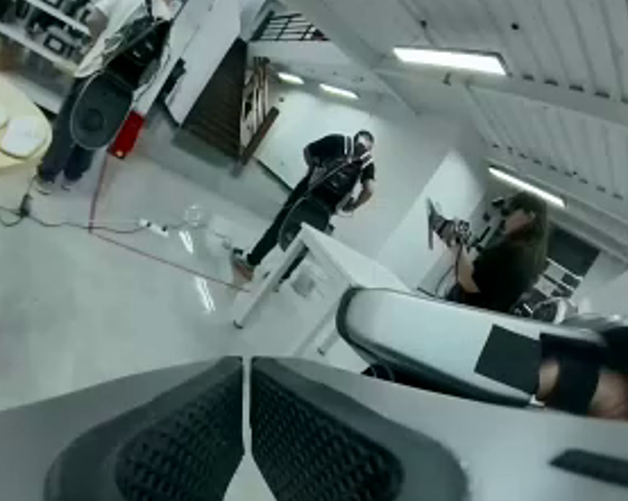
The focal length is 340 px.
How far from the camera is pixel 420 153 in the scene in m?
5.168

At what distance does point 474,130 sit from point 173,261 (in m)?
4.706

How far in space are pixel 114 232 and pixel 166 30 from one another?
1.379m

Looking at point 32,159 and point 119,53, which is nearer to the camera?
point 32,159

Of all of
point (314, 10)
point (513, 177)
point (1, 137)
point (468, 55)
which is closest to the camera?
point (1, 137)

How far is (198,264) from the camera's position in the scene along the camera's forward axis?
2.466 meters

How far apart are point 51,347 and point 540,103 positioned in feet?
13.079

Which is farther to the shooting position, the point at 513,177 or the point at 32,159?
the point at 513,177

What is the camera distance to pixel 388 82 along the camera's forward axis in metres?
4.846

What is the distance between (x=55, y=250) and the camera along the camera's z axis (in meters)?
1.478

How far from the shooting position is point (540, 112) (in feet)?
10.947

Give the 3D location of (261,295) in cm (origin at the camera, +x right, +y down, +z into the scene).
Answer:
(-30.9, 27.9, 207.0)

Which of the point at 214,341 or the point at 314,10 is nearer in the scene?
the point at 214,341

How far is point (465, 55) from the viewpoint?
97.21 inches

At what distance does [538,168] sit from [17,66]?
22.553 feet

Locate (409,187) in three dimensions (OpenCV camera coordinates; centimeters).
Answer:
(146.3, -93.6, 518.3)

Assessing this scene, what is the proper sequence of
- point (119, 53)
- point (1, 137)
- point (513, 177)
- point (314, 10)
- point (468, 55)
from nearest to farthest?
1. point (1, 137)
2. point (119, 53)
3. point (468, 55)
4. point (314, 10)
5. point (513, 177)

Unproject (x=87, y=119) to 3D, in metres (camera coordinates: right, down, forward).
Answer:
(-1.382, -0.785, 1.705)

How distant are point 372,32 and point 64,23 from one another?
3.720 metres

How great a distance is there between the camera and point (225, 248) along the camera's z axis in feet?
10.008

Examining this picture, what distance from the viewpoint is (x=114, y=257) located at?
1.811 m

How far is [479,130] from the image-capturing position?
4.918 m

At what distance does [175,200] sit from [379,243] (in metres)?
3.148
